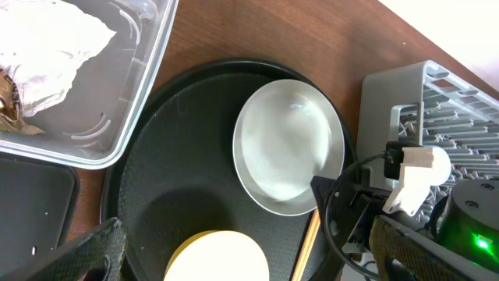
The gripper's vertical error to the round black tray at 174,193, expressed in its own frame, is 4 in down.
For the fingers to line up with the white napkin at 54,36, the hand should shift 7 in left.
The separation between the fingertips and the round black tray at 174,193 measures 9 in.
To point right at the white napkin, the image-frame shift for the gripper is up.
